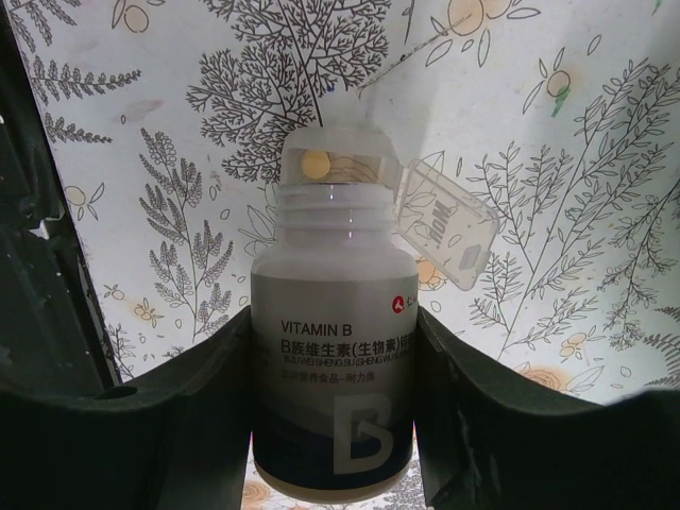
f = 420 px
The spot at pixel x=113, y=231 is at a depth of 6.8 inches.
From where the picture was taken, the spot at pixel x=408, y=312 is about 4.5 inches away.
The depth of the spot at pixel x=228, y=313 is 8.0 inches.
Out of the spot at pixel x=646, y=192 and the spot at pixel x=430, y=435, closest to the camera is the spot at pixel x=430, y=435.
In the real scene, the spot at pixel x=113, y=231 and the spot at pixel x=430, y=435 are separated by 5.8 inches, point to point.
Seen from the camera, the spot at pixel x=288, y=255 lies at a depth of 4.3 inches.
